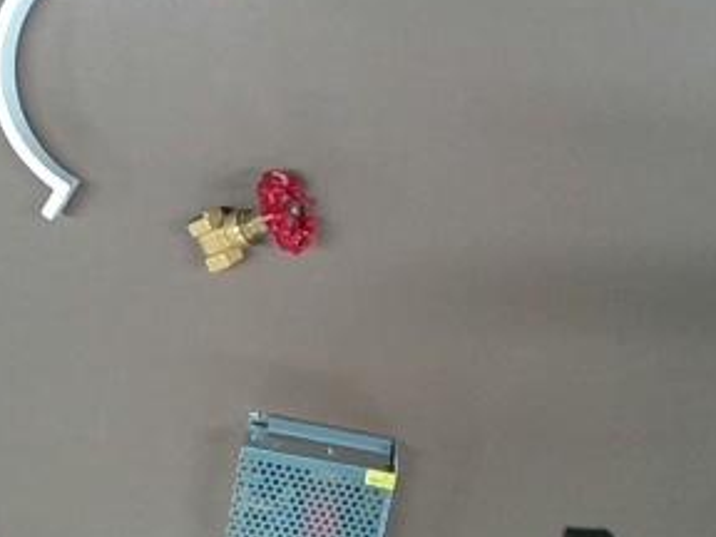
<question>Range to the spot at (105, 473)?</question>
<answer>65.4 centimeters</answer>
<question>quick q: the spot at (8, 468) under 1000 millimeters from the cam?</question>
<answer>Yes</answer>
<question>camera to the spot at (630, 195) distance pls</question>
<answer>60.0 centimeters</answer>
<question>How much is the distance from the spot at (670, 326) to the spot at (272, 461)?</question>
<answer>26.7 centimeters</answer>
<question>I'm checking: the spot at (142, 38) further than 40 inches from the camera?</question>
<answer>No</answer>
